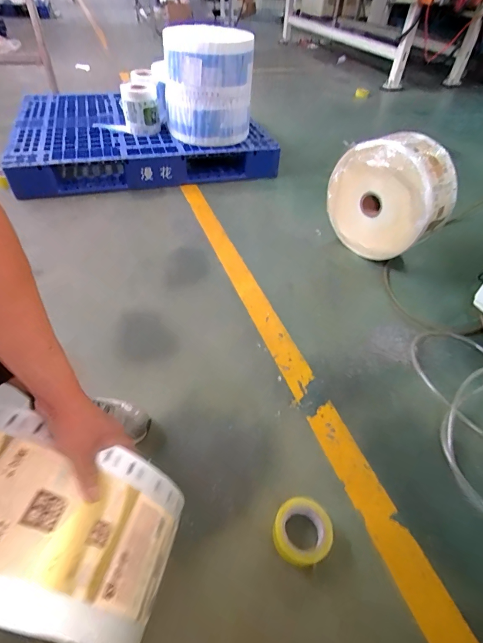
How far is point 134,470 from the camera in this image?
45.1 cm

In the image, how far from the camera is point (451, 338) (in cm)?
105.4

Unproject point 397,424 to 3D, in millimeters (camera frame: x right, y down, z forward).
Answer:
(390, 257, 866)

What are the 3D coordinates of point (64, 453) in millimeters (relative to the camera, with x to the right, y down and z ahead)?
(-206, 154, 403)

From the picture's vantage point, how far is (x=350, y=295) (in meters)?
1.263

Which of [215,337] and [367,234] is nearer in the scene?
[215,337]

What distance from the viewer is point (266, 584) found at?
0.649 m

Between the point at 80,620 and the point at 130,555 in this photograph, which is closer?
the point at 80,620

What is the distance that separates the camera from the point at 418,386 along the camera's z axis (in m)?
0.927

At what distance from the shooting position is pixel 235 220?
1.572 metres

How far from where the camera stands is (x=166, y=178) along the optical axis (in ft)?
5.158

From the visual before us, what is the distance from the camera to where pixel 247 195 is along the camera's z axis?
168.6 centimetres

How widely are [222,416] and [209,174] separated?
1.189 m

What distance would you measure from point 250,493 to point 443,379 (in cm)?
62.6

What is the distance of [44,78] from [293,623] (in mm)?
2717

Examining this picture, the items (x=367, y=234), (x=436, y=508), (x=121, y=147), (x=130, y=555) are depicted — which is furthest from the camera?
(x=121, y=147)

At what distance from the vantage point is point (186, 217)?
58.16 inches

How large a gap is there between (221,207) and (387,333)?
954 millimetres

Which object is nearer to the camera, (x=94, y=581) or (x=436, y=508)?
(x=94, y=581)

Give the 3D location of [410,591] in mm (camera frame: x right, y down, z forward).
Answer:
(312, 499, 641)

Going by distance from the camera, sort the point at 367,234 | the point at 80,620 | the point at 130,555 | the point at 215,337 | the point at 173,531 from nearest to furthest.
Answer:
the point at 80,620, the point at 130,555, the point at 173,531, the point at 215,337, the point at 367,234

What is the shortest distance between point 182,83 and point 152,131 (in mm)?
288

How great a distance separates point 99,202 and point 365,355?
1269mm
